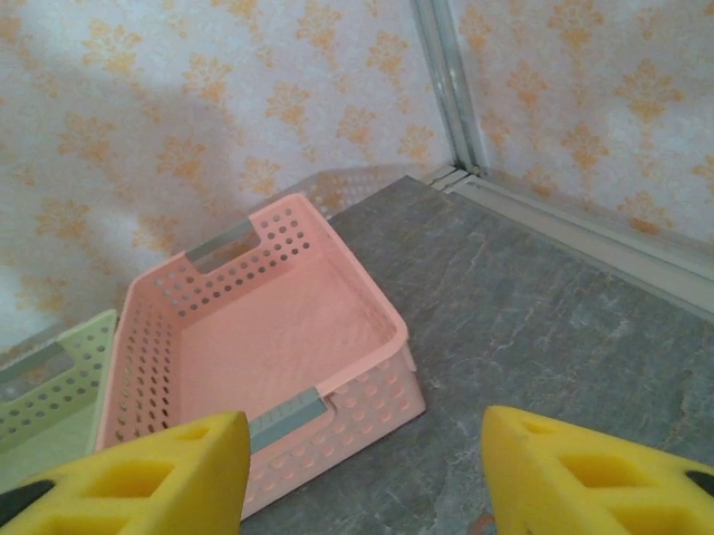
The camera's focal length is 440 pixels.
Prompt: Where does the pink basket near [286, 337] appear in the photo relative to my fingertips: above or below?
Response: above

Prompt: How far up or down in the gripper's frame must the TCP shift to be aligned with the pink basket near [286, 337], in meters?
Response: 0.178 m down

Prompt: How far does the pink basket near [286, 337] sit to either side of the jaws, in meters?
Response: 0.074 m to the left

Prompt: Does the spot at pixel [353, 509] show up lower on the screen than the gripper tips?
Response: yes

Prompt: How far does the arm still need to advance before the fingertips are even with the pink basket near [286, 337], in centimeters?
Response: 28.3 cm

